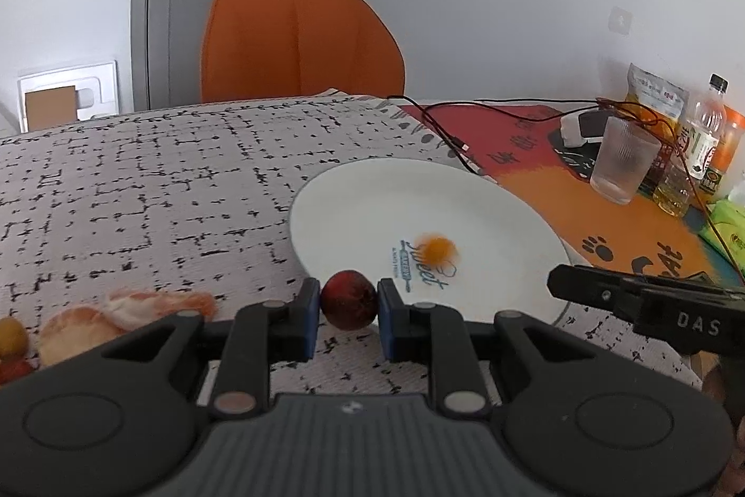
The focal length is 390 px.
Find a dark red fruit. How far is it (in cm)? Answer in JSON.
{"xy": [350, 298], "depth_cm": 13.4}
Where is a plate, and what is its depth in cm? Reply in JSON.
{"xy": [361, 216], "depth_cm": 30.8}
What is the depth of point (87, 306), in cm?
18.3
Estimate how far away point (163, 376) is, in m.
0.062
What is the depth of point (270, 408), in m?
0.059
